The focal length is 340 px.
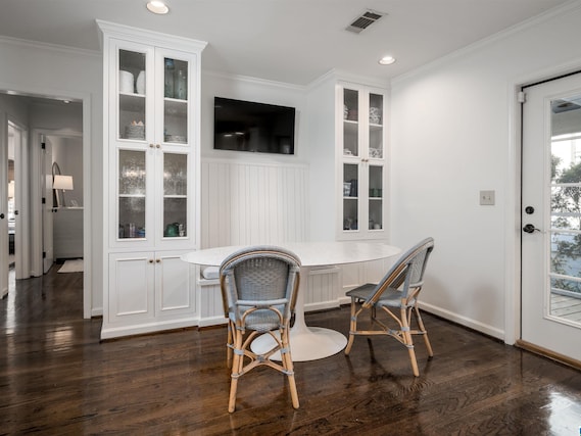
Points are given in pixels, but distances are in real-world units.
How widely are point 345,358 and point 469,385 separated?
2.52ft

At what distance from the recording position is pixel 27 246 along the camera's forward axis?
4768 millimetres

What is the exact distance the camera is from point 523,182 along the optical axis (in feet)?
9.16

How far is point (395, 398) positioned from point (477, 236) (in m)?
1.76

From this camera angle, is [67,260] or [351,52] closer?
[351,52]

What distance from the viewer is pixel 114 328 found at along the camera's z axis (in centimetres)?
277

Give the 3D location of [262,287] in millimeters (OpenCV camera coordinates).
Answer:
(-154, 382, 1874)

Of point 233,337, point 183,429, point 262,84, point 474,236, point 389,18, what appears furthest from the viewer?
point 262,84

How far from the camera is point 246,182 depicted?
3757 mm

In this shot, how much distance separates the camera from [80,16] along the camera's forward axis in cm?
252

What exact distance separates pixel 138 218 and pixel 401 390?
236cm

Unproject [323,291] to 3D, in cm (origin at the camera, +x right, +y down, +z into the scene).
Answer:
(35, 79, 368)

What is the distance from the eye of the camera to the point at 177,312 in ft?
9.84

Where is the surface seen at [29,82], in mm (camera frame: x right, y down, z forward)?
(-2344, -1217, 2969)

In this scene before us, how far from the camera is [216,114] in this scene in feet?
11.9

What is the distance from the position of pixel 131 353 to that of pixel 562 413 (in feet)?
8.86

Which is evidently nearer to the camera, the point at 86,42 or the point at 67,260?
the point at 86,42

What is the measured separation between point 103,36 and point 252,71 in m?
1.47

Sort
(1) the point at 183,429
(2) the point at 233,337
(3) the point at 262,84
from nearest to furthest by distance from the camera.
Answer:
(1) the point at 183,429, (2) the point at 233,337, (3) the point at 262,84

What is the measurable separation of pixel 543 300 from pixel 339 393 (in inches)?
71.0

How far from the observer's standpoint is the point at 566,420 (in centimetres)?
181

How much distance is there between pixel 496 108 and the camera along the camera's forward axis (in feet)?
9.55

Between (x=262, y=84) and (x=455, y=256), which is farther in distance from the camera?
(x=262, y=84)
